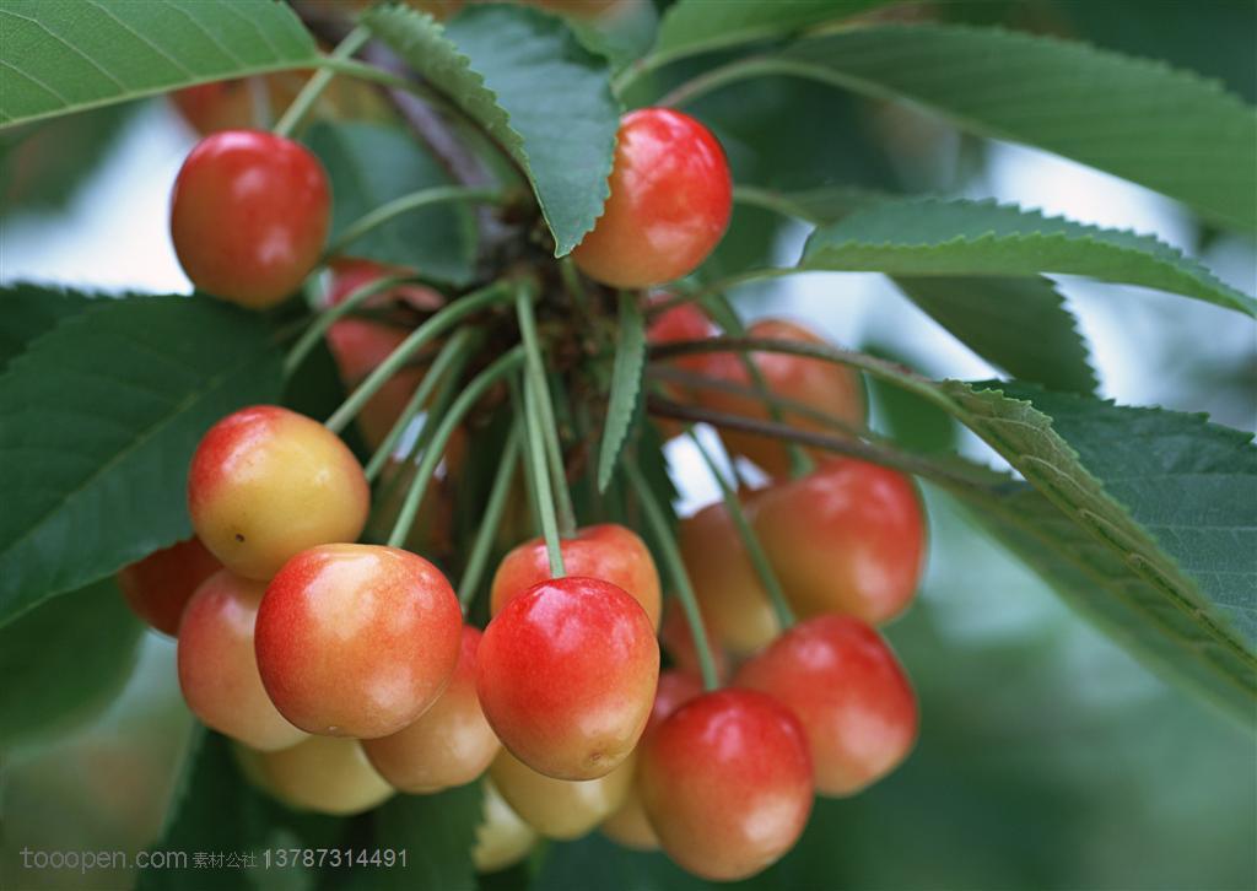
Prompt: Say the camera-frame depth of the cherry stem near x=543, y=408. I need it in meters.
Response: 0.220

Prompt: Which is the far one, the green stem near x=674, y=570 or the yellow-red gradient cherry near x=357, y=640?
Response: green stem

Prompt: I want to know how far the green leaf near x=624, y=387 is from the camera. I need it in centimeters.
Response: 21.6

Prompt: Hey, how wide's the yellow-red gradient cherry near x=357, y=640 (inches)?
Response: 0.8

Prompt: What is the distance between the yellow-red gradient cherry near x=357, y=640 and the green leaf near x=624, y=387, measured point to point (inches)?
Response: 1.7

